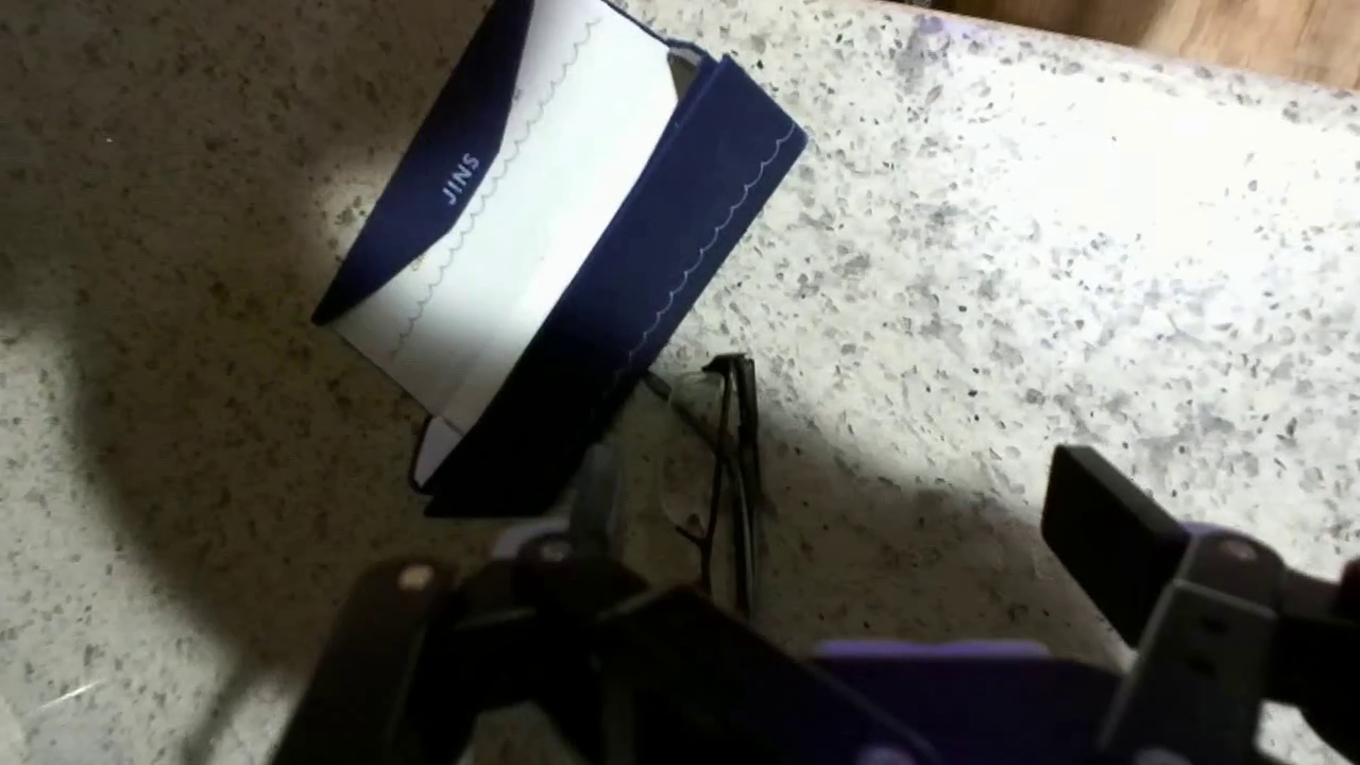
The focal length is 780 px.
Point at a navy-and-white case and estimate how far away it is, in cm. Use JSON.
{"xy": [589, 291], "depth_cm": 22.8}
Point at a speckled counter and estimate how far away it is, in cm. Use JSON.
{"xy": [956, 267], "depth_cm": 24.7}
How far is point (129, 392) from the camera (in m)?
0.346
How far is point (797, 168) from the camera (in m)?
0.259
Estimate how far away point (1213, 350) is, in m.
0.229
